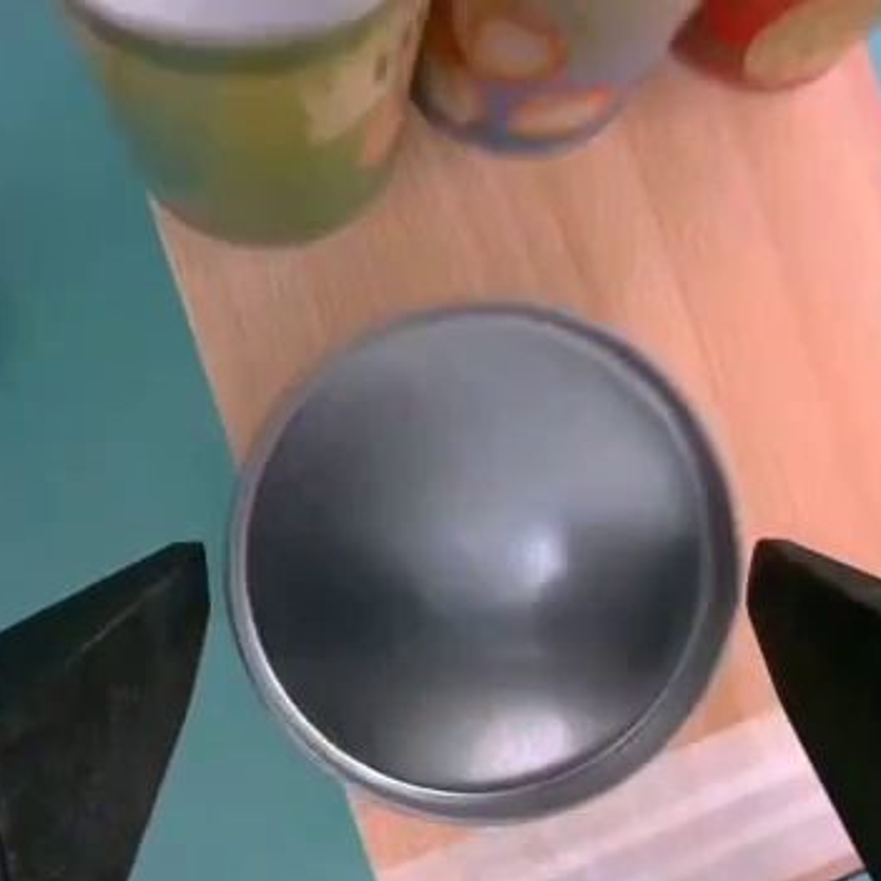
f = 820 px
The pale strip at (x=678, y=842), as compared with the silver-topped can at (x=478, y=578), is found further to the right in the image.
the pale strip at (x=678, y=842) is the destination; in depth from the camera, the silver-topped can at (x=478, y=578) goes farther
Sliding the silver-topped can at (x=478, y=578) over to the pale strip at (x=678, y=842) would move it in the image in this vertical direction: down.
